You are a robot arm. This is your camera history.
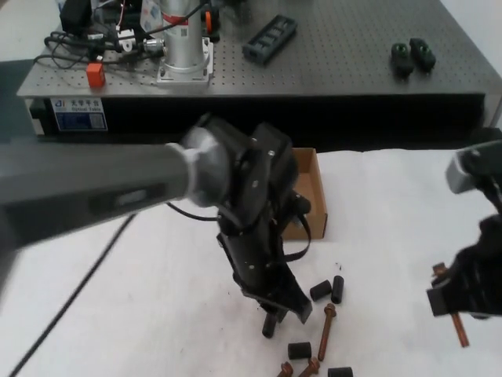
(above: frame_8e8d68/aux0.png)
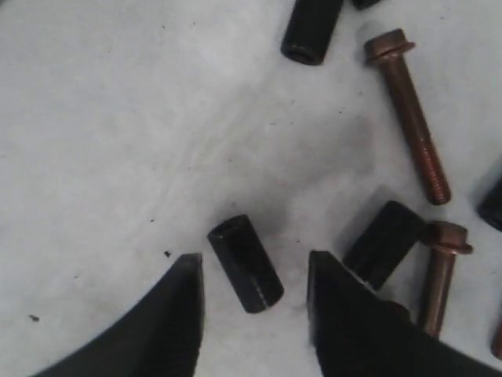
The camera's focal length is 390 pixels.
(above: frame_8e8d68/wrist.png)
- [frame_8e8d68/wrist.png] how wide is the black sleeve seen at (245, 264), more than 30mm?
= no
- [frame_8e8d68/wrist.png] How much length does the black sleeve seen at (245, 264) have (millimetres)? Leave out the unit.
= 34
